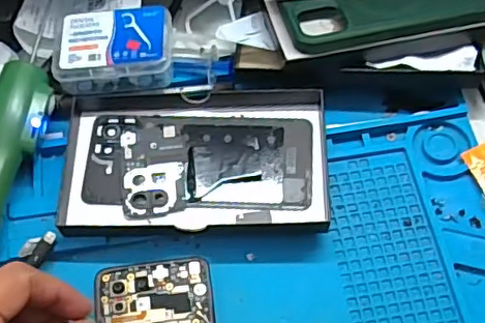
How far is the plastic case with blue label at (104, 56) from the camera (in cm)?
42.5
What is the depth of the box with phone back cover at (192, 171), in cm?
40.5
